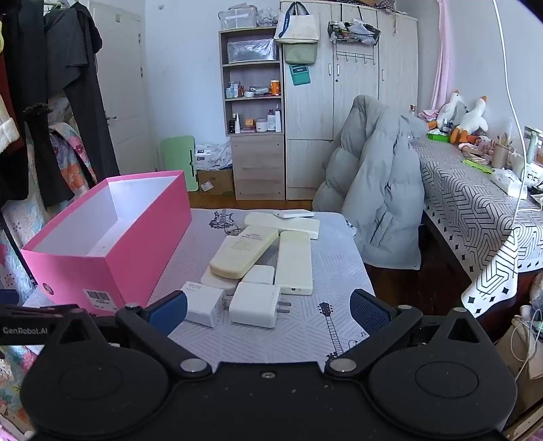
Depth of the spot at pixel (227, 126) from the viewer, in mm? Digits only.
1930
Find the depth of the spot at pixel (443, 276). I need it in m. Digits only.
0.737
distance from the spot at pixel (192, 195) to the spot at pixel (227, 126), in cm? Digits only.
80.6
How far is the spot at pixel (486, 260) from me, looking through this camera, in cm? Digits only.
43.9
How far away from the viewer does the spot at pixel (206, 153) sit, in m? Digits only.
2.114
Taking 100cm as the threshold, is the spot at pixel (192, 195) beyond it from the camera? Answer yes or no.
Yes
